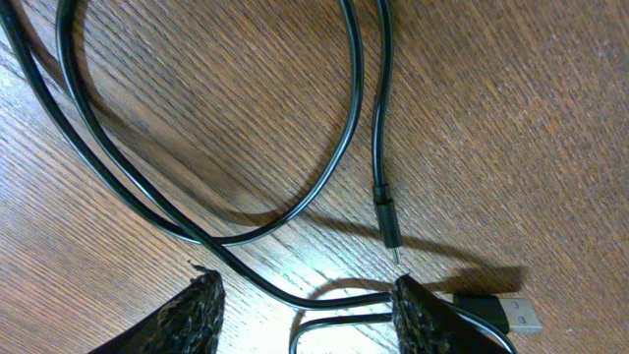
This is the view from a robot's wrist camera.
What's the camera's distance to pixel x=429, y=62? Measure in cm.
9.6 centimeters
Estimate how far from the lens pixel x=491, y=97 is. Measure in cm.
10.1 centimeters
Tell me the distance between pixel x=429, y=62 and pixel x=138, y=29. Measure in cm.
8.6 centimeters
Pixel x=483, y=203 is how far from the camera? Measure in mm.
115 millimeters
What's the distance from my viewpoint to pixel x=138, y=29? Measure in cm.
9.2 centimeters
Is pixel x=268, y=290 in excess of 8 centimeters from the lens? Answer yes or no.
yes
